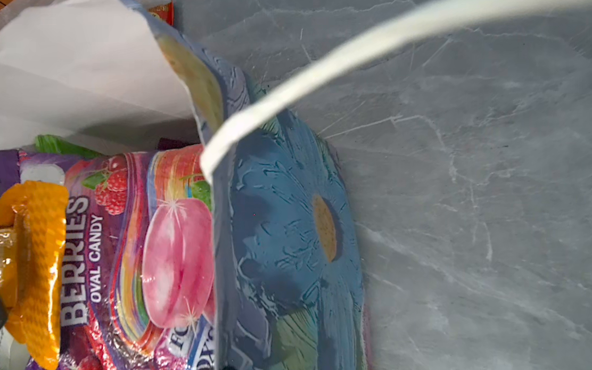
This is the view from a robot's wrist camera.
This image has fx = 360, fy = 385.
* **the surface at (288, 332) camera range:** 13.2 cm
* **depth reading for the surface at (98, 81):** 15.1 cm
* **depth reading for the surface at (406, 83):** 35.0 cm
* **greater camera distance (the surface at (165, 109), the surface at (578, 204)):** The surface at (578, 204)
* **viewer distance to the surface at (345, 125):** 35.6 cm
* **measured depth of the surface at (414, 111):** 34.4 cm
